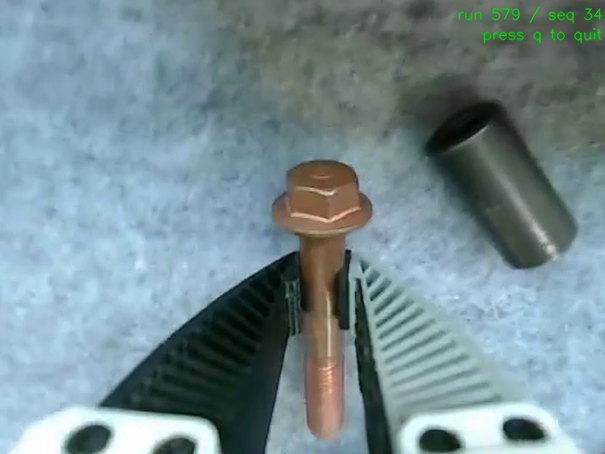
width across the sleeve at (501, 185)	1.6 cm
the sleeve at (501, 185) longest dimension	3.6 cm
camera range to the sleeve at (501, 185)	10.3 cm
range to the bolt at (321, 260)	11.0 cm
